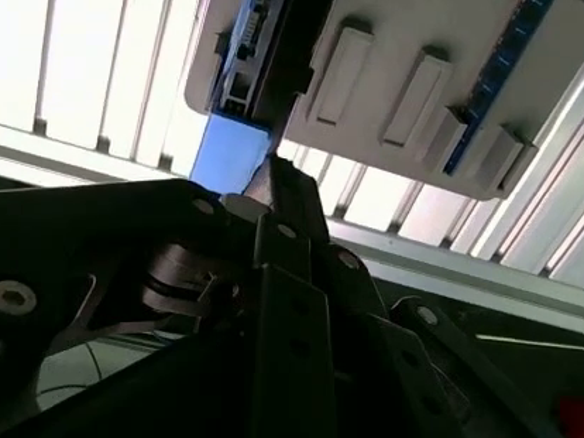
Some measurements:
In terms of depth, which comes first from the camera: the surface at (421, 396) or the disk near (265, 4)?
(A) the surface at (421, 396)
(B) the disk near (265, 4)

A

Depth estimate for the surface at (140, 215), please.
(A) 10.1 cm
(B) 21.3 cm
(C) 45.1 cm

A

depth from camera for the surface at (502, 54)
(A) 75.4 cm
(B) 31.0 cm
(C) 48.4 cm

B

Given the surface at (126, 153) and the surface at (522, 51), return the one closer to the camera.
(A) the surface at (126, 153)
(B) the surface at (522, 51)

B

